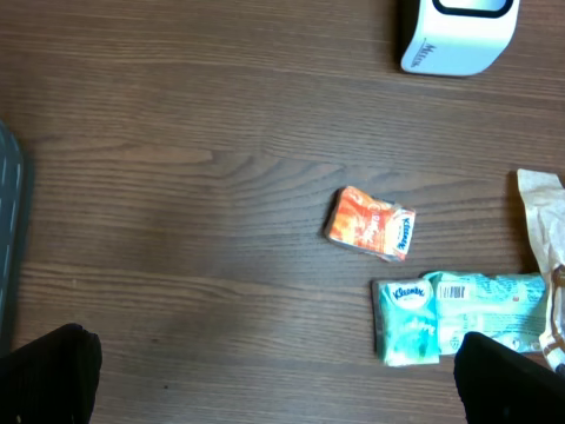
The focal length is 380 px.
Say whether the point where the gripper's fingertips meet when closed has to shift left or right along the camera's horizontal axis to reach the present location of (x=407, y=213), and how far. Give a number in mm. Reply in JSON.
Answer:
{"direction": "right", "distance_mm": 118}

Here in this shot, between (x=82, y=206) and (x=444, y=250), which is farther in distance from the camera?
(x=444, y=250)

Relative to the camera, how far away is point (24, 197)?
351 mm

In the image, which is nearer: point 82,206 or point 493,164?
point 82,206

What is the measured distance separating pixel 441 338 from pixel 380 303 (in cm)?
6.6

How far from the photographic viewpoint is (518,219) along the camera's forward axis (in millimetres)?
393

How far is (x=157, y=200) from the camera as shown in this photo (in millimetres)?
366

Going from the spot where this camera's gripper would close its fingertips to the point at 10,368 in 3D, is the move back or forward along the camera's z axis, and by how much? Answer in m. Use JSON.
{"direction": "back", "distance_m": 0.027}

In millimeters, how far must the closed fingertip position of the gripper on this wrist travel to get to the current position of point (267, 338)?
282

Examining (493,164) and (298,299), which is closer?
(298,299)

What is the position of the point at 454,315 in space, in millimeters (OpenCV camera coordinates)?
(161, 96, 358)

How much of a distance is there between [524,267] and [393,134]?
0.19 m

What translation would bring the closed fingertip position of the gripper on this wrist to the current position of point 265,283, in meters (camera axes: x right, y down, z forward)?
(-0.014, 0.034, 0.273)

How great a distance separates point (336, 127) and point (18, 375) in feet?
1.16

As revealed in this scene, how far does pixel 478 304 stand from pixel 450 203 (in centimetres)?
10.1

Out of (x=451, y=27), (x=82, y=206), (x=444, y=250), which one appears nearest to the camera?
(x=451, y=27)

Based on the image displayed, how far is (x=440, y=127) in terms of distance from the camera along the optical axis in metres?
0.40

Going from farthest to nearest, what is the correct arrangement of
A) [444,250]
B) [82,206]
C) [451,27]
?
1. [444,250]
2. [82,206]
3. [451,27]

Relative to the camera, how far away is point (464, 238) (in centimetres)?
38.7

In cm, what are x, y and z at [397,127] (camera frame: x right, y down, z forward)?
(11.7, -8.6, 39.2)

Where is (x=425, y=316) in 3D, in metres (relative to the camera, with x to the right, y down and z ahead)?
(0.129, 0.094, 0.347)

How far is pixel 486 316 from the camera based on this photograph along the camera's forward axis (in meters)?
0.36

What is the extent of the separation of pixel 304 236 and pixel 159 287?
147 mm

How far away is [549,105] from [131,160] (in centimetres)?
43.5

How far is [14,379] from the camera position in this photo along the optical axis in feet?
0.22

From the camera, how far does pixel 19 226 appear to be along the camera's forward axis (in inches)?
13.89

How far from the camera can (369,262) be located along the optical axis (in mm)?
377
